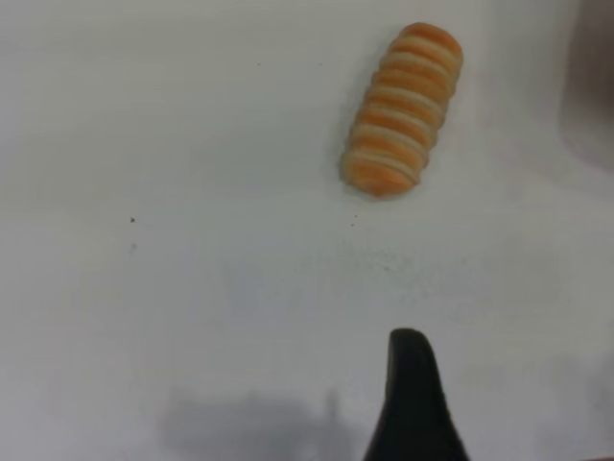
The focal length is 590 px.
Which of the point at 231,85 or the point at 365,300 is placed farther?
the point at 231,85

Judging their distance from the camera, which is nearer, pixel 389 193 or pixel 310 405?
pixel 310 405

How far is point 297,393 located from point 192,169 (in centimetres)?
19.0

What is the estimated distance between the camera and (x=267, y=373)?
0.423 metres

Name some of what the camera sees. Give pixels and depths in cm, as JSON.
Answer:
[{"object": "bread", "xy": [401, 107], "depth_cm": 44.7}]

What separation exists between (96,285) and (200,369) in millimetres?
99

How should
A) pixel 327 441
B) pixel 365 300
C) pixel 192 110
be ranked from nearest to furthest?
pixel 327 441
pixel 365 300
pixel 192 110

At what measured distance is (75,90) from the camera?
47.4 cm

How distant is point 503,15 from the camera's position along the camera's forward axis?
1.715 feet

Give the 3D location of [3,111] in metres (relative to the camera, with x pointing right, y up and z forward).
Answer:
(-0.243, 0.099, 0.465)

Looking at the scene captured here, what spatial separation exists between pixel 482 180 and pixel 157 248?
261 mm

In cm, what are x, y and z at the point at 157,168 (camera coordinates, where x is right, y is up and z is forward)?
(-12.2, 5.4, 46.1)

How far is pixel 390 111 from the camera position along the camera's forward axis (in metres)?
0.444

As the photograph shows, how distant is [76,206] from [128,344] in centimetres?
11.4

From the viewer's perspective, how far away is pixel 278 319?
1.424ft

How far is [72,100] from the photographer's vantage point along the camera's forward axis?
0.472 metres

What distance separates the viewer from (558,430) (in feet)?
1.399

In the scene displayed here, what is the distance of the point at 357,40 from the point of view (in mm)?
506
